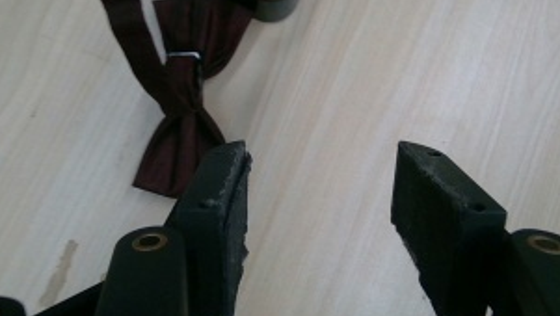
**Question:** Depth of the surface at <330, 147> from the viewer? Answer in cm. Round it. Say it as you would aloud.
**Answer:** twenty-four centimetres

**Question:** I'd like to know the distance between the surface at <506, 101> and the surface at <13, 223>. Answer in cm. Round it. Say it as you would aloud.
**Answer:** thirty centimetres

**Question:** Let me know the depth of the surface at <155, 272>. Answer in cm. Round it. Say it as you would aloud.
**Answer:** six centimetres

